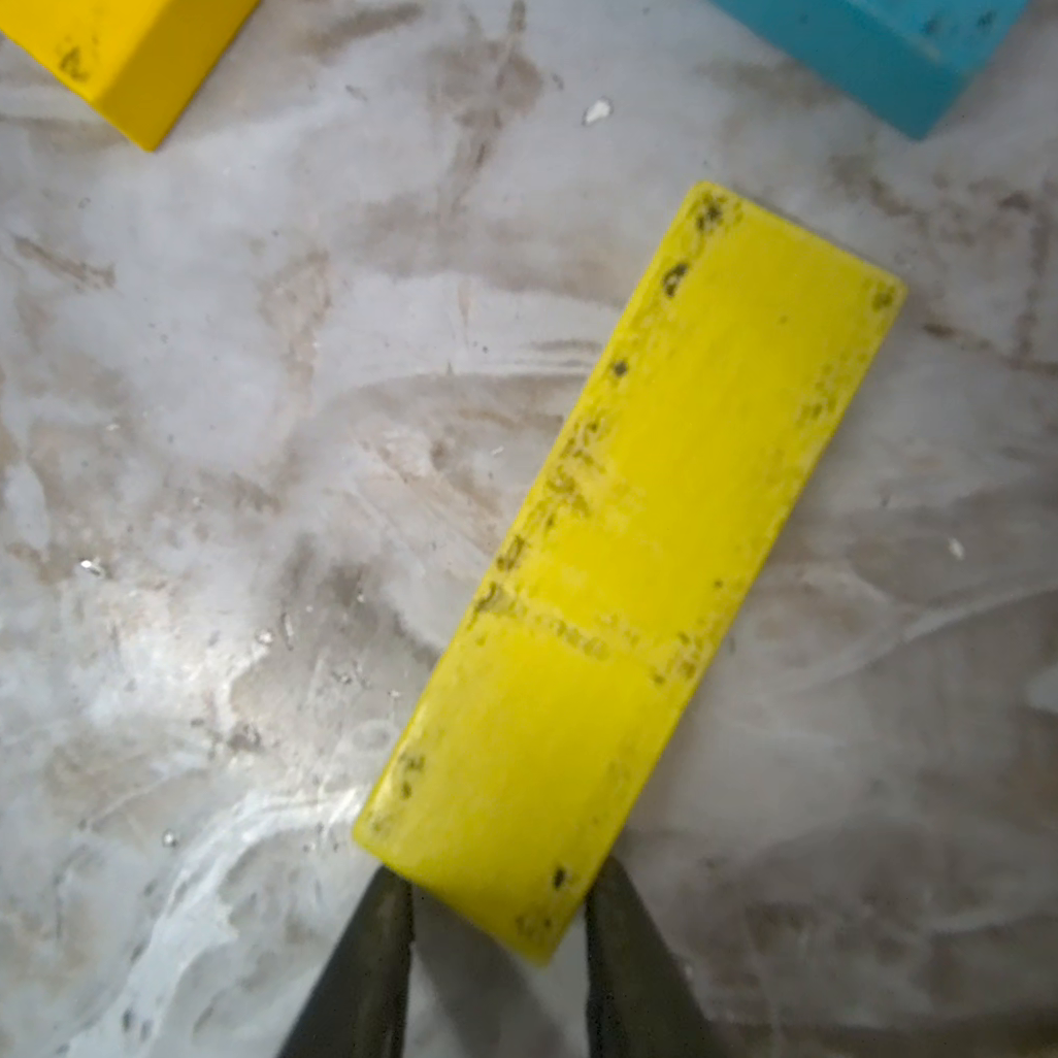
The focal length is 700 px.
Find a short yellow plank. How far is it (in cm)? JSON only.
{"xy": [758, 316], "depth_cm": 8.8}
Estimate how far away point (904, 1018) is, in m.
0.09
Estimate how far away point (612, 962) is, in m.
0.08
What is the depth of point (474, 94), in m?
0.10
